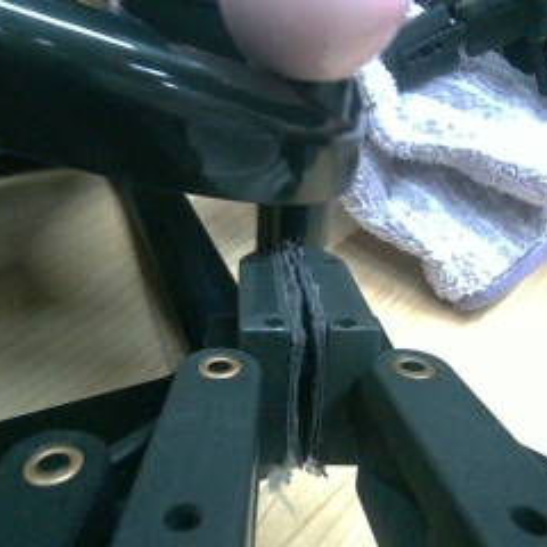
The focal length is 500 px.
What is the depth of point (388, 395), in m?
0.068
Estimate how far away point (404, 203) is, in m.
0.202
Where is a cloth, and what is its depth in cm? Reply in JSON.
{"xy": [482, 172], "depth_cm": 17.9}
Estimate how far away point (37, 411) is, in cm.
16.6
